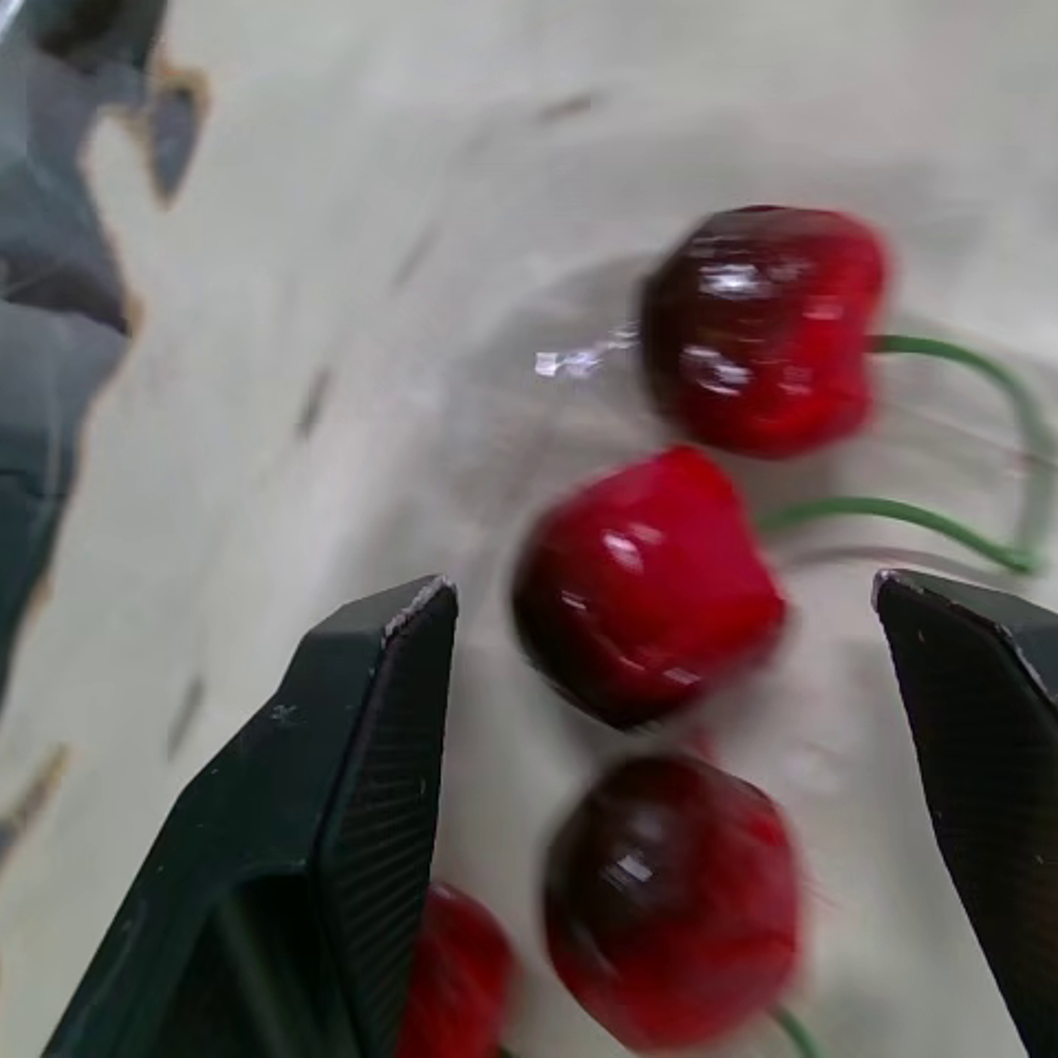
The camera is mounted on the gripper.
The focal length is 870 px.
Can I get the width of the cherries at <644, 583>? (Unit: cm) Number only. 3
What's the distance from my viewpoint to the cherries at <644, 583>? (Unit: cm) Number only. 9
